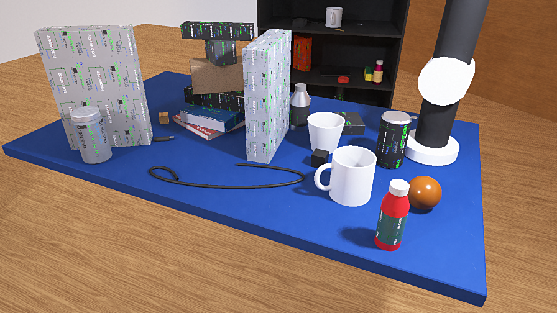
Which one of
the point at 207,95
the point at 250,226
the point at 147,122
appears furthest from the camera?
the point at 207,95

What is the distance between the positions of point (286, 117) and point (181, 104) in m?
0.38

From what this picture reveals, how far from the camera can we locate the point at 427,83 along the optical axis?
2.632 ft

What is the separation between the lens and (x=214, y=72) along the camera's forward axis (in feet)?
3.24

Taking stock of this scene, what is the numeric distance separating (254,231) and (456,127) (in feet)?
2.24

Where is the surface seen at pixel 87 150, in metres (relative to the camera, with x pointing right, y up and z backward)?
(-0.431, 0.013, -0.843)

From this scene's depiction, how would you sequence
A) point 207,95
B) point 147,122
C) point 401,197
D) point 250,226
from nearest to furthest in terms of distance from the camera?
point 401,197 → point 250,226 → point 147,122 → point 207,95

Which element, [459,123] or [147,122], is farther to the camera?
[459,123]

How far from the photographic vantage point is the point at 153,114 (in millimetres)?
1107

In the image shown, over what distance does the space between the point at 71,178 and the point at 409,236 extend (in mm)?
2338

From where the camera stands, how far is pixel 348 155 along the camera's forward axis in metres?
0.78

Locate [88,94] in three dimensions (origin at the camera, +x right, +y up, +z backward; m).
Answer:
(-0.439, 0.144, -0.860)

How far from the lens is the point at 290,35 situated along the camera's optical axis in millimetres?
890

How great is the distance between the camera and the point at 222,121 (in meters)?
0.96

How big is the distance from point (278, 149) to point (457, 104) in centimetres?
42.4

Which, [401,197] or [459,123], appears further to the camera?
[459,123]

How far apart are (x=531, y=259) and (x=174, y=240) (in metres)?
1.80

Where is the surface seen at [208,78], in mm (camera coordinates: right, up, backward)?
(-186, 208, -991)

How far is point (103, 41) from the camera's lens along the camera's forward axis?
0.81 m

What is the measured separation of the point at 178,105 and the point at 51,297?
3.703ft

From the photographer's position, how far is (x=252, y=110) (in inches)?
32.11

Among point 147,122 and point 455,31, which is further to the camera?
point 147,122

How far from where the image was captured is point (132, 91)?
873mm
